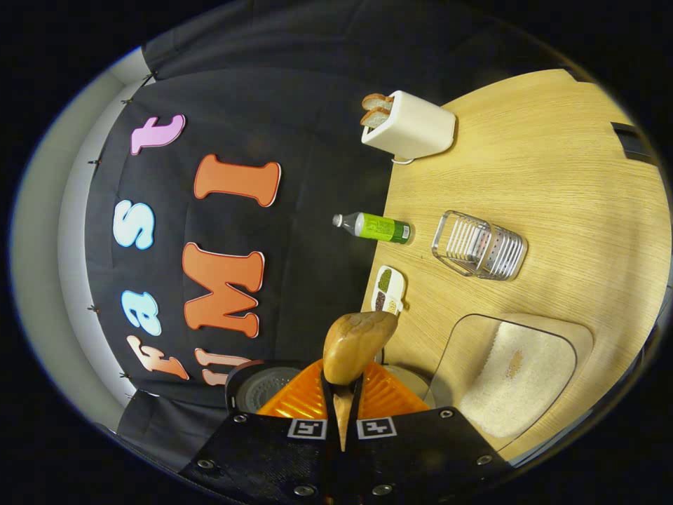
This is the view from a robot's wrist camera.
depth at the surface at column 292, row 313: 79.0 centimeters
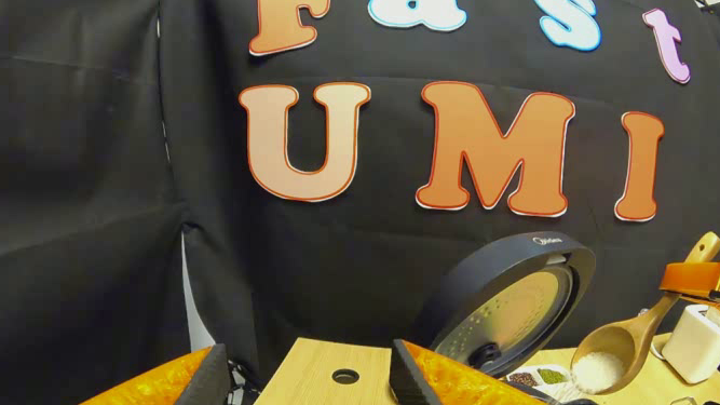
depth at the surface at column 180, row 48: 75.4 centimeters
